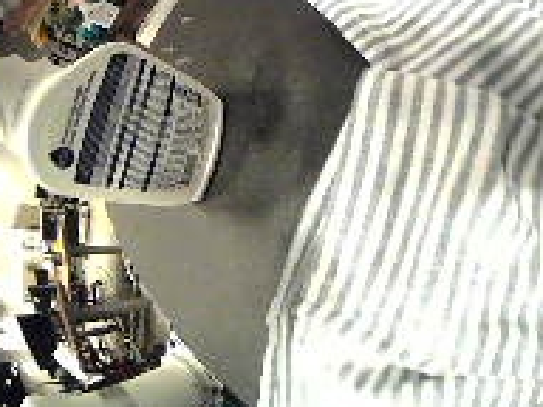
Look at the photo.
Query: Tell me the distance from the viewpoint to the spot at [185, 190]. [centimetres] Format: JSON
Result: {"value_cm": 17.0}
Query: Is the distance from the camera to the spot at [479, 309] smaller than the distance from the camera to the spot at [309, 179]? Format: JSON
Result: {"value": true}
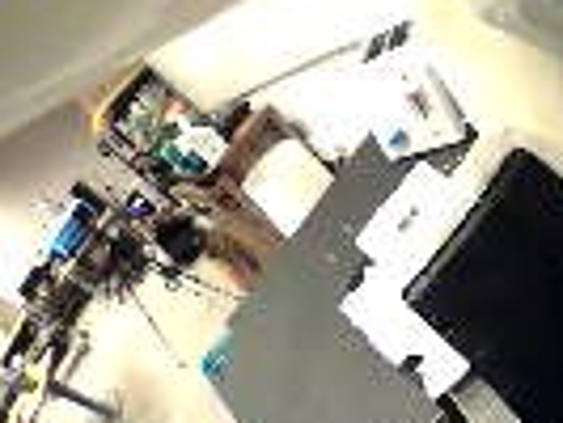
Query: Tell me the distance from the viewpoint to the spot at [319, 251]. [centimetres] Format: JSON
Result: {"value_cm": 60.4}
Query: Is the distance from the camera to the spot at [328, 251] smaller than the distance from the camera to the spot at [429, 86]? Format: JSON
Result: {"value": false}
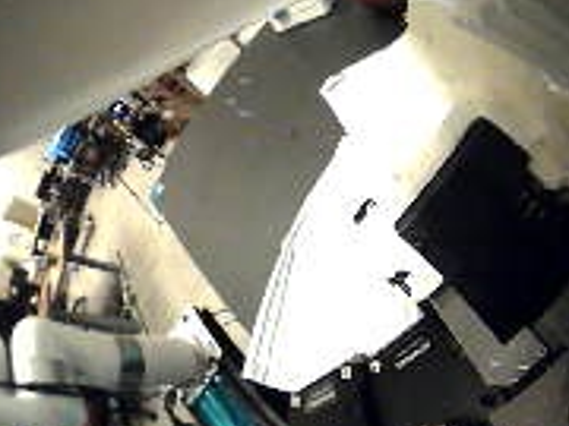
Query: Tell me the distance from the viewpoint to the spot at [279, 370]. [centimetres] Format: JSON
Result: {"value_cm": 23.4}
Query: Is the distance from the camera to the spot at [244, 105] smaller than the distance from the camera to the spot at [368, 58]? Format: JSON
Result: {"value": false}
